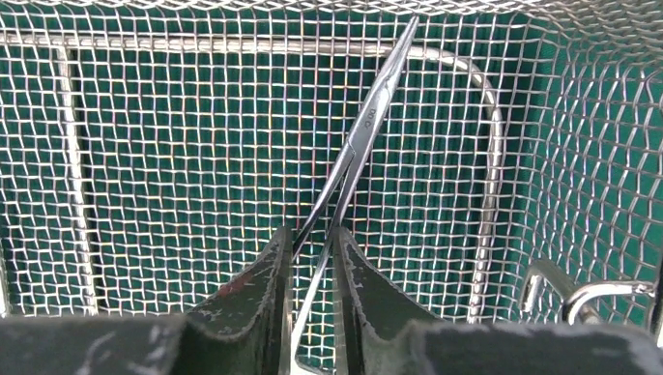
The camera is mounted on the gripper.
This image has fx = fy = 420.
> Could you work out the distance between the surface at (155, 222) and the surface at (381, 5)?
It comes to 111 mm.
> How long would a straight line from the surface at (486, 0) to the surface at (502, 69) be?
Estimated: 31 mm.
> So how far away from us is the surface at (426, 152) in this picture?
I'd estimate 144 mm.
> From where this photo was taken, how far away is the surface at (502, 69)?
The camera is 135 mm from the surface at (502, 69).
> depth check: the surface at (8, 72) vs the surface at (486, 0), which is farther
Looks like the surface at (8, 72).
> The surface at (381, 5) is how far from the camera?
About 122 mm from the camera.
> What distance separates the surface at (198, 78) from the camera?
About 141 mm.
